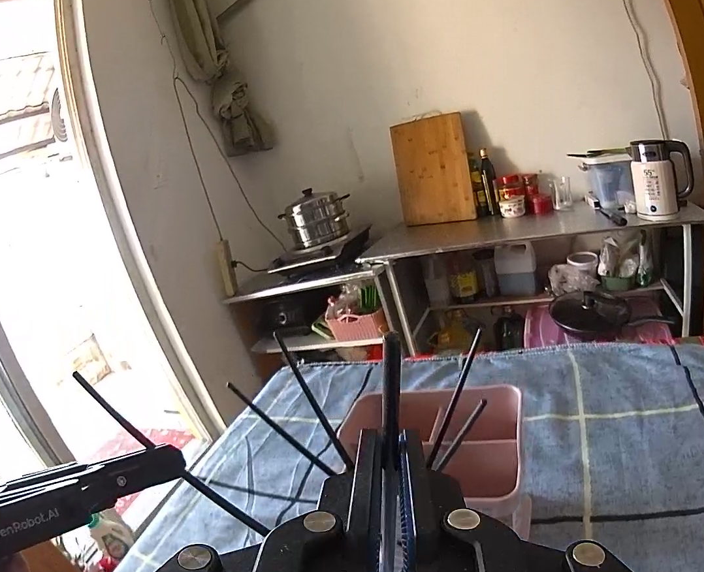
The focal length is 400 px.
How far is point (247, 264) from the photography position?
70.49 inches

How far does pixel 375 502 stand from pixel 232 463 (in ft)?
1.75

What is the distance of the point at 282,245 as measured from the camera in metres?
2.00

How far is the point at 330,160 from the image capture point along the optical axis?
1.78 m

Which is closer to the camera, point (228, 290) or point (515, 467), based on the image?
point (515, 467)

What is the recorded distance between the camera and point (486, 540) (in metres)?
0.06

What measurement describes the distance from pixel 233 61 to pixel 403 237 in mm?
1273

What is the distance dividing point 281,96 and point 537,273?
138.7 centimetres

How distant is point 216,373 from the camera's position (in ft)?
5.23

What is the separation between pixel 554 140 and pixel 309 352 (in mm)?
1413

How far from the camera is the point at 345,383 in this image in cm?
65.8

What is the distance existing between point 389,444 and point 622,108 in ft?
5.46

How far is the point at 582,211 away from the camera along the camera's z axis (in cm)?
124.6

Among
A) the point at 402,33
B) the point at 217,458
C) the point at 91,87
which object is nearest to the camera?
the point at 217,458

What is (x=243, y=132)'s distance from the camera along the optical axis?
1.77 metres

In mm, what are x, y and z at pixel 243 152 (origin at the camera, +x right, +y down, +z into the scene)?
(-526, -655, 1833)

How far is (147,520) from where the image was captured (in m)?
1.20

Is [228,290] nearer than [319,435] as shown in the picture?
No

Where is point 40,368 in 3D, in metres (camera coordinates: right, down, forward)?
(-2.876, 0.620, 2.810)

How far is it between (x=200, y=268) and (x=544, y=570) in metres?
1.66

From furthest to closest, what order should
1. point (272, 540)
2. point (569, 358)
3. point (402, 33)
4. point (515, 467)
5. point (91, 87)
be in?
1. point (402, 33)
2. point (91, 87)
3. point (569, 358)
4. point (515, 467)
5. point (272, 540)

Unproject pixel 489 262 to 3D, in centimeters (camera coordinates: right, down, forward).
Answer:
(54.3, -10.4, 153.9)

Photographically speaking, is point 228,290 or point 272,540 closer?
point 272,540
